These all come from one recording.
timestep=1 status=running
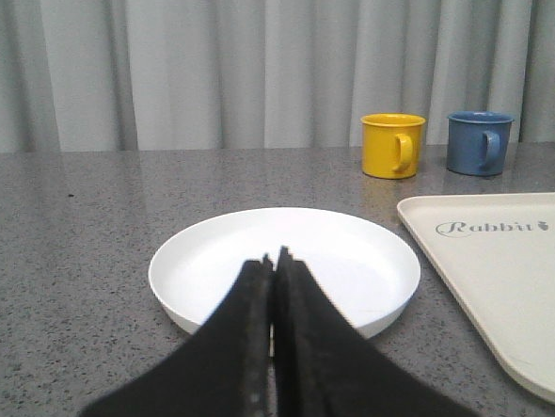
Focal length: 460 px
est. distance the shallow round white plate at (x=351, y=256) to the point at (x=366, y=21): 42.5 cm
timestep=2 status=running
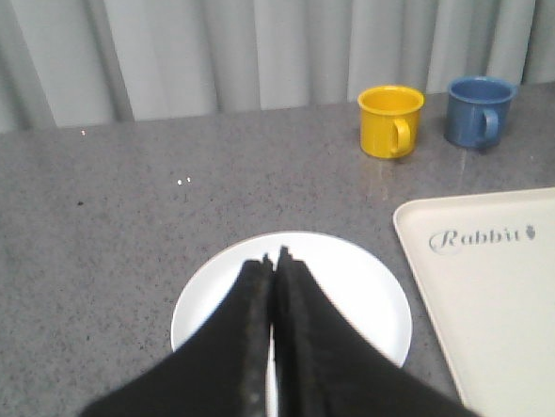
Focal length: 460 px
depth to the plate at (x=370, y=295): 39.5 cm
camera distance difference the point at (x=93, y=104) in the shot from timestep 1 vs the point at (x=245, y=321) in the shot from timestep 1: 59.9 cm
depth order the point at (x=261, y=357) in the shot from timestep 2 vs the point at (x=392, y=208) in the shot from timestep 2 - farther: the point at (x=392, y=208) in the shot from timestep 2
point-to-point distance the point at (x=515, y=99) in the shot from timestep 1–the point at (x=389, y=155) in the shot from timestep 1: 29.6 cm
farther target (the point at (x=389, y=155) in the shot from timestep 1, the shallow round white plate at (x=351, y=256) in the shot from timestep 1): the point at (x=389, y=155) in the shot from timestep 1
